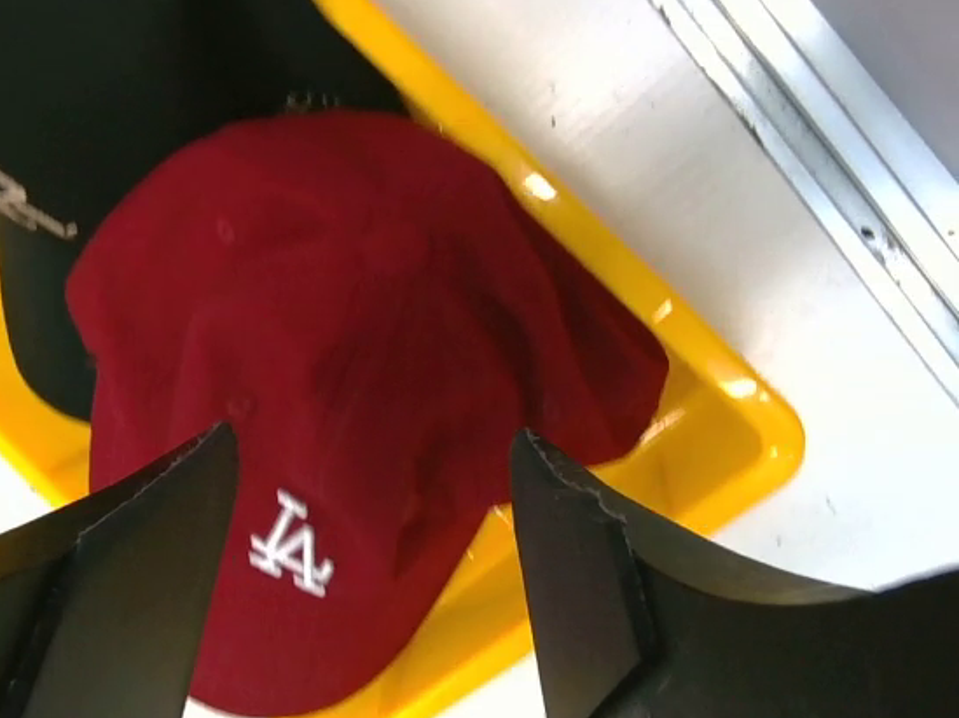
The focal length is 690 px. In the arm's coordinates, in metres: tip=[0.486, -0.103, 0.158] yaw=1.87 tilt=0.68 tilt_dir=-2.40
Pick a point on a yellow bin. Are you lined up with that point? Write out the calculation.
Yellow bin: pixel (724, 442)
Spot straight below the gripper: (425, 393)
Error right in the picture ≈ 0.083 m
Error up in the picture ≈ -0.026 m
Picture right, in the arm's axes = (cos(yaw), sin(yaw)) = (cos(1.87), sin(1.87)) = (-0.295, 0.956)
Picture up, in the arm's axes = (-sin(yaw), cos(yaw)) = (-0.956, -0.295)
Move = error right · picture right + error up · picture up = 0.083 · (-0.295, 0.956) + (-0.026) · (-0.956, -0.295) = (0.000, 0.087) m
Goal = tip + move = (0.486, -0.103) + (0.000, 0.087) = (0.486, -0.016) m
Distance to move = √(0.000² + 0.087²) = 0.087 m
Lined up (within 0.02 m)? 0.087 ≥ 0.02, so no
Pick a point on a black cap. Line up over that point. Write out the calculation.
Black cap: pixel (63, 63)
Spot straight below the gripper: (425, 393)
Error right in the picture ≈ -0.112 m
Error up in the picture ≈ 0.088 m
Picture right, in the arm's axes = (cos(yaw), sin(yaw)) = (cos(1.87), sin(1.87)) = (-0.295, 0.956)
Picture up, in the arm's axes = (-sin(yaw), cos(yaw)) = (-0.956, -0.295)
Move = error right · picture right + error up · picture up = -0.112 · (-0.295, 0.956) + 0.088 · (-0.956, -0.295) = (-0.051, -0.133) m
Goal = tip + move = (0.486, -0.103) + (-0.051, -0.133) = (0.435, -0.236) m
Distance to move = √((-0.051)² + (-0.133)²) = 0.142 m
Lined up before the move (within 0.02 m)? 0.142 ≥ 0.02, so no
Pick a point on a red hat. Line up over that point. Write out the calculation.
Red hat: pixel (324, 282)
Spot straight below the gripper: (425, 393)
Error right in the picture ≈ -0.023 m
Error up in the picture ≈ 0.030 m
Picture right, in the arm's axes = (cos(yaw), sin(yaw)) = (cos(1.87), sin(1.87)) = (-0.295, 0.956)
Picture up, in the arm's axes = (-sin(yaw), cos(yaw)) = (-0.956, -0.295)
Move = error right · picture right + error up · picture up = -0.023 · (-0.295, 0.956) + 0.030 · (-0.956, -0.295) = (-0.022, -0.031) m
Goal = tip + move = (0.486, -0.103) + (-0.022, -0.031) = (0.464, -0.134) m
Distance to move = √((-0.022)² + (-0.031)²) = 0.038 m
Lined up before the move (within 0.02 m)? 0.038 ≥ 0.02, so no
